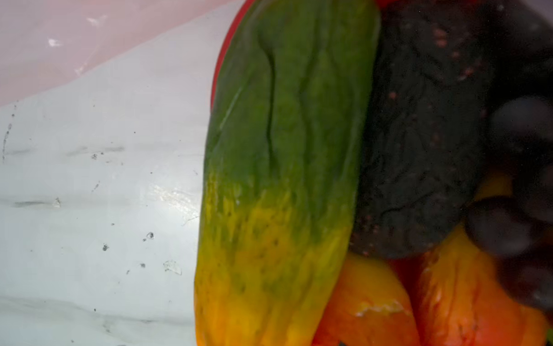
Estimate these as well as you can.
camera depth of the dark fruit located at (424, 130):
3.9 inches
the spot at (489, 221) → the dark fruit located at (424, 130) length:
1.3 inches
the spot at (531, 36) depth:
3.7 inches
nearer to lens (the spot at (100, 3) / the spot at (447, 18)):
the spot at (447, 18)
